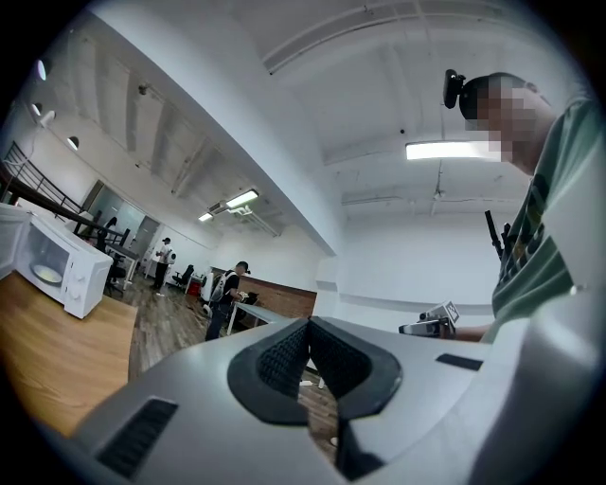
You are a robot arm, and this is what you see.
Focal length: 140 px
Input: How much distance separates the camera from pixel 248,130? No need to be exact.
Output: 41in
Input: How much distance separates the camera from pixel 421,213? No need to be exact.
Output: 88in
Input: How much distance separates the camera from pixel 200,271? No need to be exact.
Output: 202in
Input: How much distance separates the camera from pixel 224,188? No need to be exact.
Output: 141in
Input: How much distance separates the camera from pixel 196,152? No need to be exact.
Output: 95in
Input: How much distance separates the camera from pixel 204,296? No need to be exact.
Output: 69in
